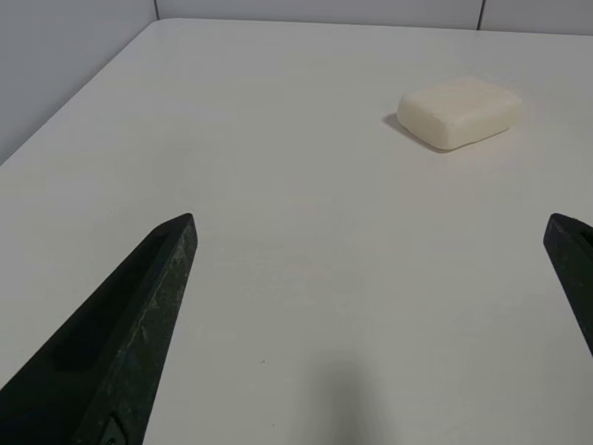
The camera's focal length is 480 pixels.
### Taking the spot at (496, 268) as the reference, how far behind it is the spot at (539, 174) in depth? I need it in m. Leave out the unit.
0.07

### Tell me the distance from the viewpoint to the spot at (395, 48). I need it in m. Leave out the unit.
0.56

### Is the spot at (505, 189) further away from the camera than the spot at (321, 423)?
Yep

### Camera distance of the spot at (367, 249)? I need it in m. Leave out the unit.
0.30

